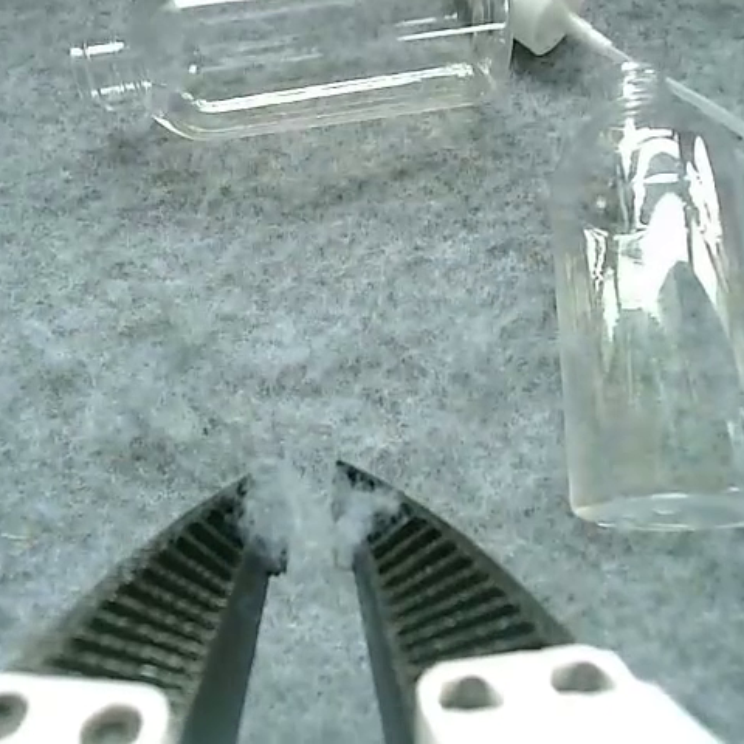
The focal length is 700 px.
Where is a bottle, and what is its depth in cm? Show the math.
Pixel: (217, 68)
Edges: (75, 69), (507, 69)
Span in the image = 507 - 75 = 432 px
Real span ≈ 13.0 cm
Depth = focal length · real span / span in the image = 700 · 13.0 / 432 = 21.1 cm
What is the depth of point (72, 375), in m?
0.178
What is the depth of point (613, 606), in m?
0.154
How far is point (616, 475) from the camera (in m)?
0.139
